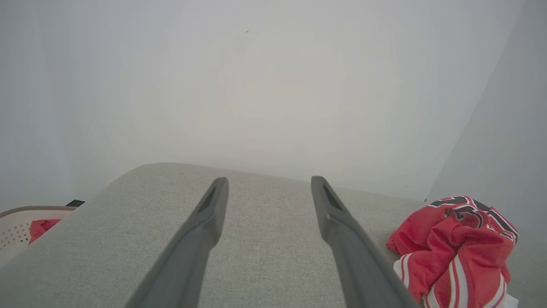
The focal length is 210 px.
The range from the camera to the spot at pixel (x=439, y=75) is 25 inches.
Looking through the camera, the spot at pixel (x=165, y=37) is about 23 inches away.
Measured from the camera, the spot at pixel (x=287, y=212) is 16 inches away.
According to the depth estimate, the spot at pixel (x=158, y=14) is 22 inches from the camera.
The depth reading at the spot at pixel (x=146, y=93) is 25 inches.
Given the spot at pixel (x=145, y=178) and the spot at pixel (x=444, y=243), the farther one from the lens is the spot at pixel (x=145, y=178).
